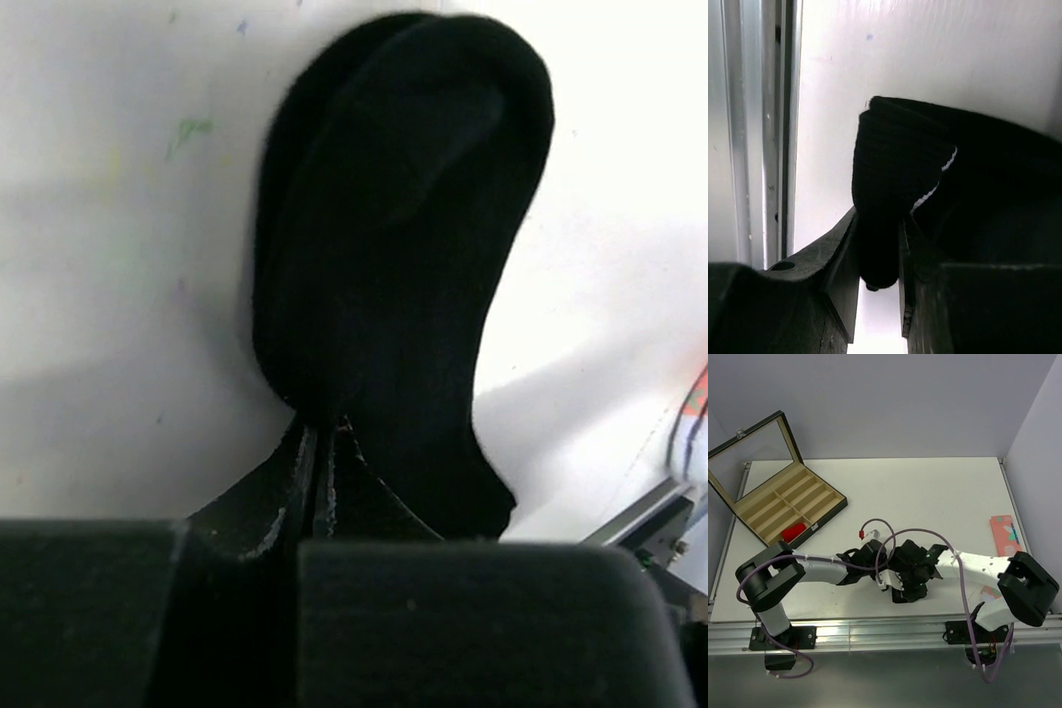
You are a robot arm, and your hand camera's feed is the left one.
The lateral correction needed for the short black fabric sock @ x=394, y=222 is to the right.
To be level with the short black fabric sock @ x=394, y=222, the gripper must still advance 34 millimeters.
